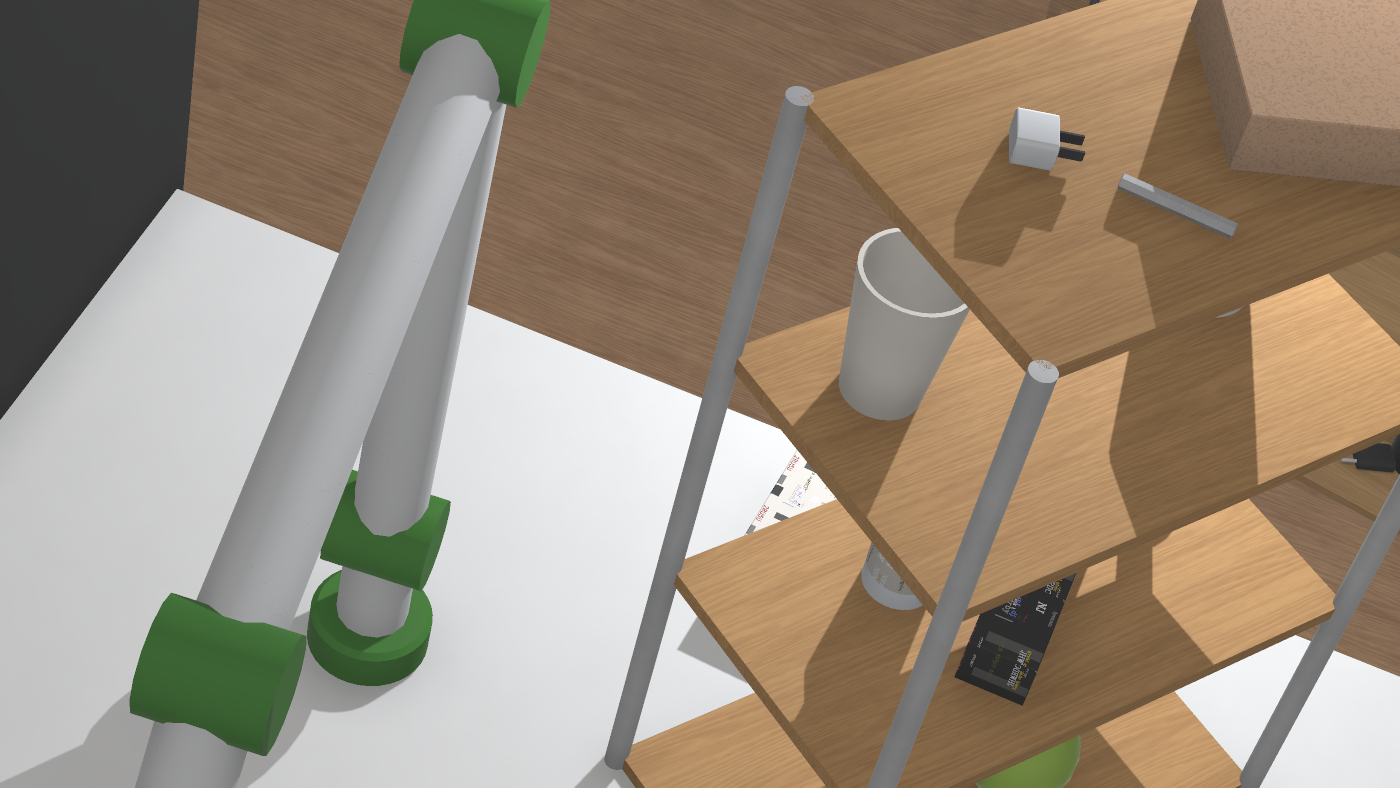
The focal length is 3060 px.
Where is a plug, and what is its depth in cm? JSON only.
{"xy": [1040, 140], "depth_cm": 159.4}
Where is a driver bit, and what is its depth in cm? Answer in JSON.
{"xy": [1177, 206], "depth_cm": 159.6}
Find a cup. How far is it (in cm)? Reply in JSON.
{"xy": [896, 328], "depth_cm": 167.1}
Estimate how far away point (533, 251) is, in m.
3.444
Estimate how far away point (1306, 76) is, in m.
1.636
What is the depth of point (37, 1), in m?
1.907
